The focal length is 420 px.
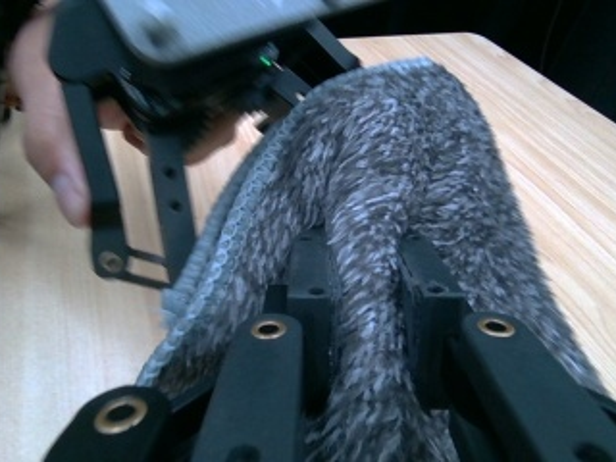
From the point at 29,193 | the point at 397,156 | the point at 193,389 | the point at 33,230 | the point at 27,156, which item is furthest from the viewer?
the point at 29,193

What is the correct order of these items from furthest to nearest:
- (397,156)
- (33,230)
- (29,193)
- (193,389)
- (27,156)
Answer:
(29,193), (33,230), (27,156), (397,156), (193,389)

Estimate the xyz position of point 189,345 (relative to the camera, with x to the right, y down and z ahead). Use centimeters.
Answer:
(-2.4, 2.3, 8.6)

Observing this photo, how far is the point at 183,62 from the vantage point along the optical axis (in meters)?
0.109

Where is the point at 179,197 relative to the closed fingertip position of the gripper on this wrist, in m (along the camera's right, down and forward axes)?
(-0.050, -0.016, 0.014)

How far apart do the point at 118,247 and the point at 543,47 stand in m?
1.491

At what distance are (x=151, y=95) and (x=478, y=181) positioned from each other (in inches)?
3.62

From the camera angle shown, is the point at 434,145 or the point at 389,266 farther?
the point at 434,145

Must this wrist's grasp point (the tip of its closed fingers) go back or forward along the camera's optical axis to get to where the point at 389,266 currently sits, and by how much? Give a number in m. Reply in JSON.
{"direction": "back", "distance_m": 0.026}

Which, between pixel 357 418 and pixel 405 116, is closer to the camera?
pixel 357 418

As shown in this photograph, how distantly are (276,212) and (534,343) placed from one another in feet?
0.186

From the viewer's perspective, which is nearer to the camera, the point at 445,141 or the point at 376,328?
the point at 376,328

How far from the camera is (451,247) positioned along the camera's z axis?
102 mm

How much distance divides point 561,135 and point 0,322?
49.6 centimetres

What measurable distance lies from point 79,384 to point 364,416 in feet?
0.614

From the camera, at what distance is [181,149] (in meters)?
0.128

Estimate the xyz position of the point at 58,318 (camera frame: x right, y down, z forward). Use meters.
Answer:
(-0.135, 0.048, 0.231)

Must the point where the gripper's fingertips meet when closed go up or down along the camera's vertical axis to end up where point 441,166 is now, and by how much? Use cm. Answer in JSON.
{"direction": "up", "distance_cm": 2.3}

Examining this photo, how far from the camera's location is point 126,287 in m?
0.248

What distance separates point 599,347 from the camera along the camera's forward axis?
254 millimetres

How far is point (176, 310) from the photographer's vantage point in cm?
9.5

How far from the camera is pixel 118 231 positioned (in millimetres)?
119

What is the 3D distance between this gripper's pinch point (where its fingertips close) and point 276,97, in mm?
63

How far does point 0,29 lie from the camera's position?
15.3 cm

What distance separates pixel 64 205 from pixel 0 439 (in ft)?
0.429

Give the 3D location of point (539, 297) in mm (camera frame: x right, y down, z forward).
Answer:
(57, 16, 100)

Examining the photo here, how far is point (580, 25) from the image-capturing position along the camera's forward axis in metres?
1.180
